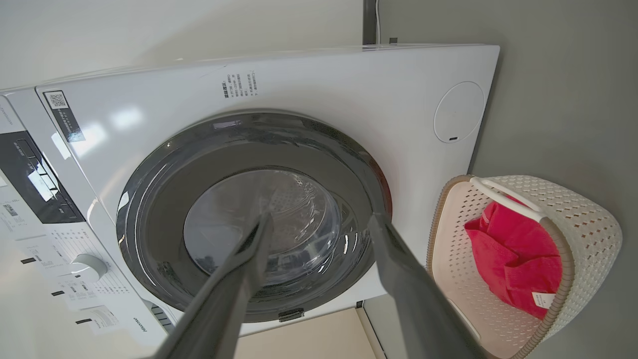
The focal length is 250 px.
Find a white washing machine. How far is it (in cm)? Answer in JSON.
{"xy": [322, 136], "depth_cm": 37.2}
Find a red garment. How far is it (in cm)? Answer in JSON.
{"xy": [517, 258], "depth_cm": 39.9}
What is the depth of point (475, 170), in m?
0.550
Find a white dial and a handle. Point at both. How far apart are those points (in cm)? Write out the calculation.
White dial: at (87, 267), depth ≈ 44.8 cm
Handle: at (530, 211), depth ≈ 28.4 cm
Offset in the image plane ≈ 69.8 cm
Depth offset = 44.8 − 28.4 = 16.4 cm
Total distance = √(offset in the image plane² + depth offset²) = √(69.8² + 16.4²) = 71.7 cm
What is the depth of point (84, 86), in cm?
31.7
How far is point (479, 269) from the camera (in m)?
0.492
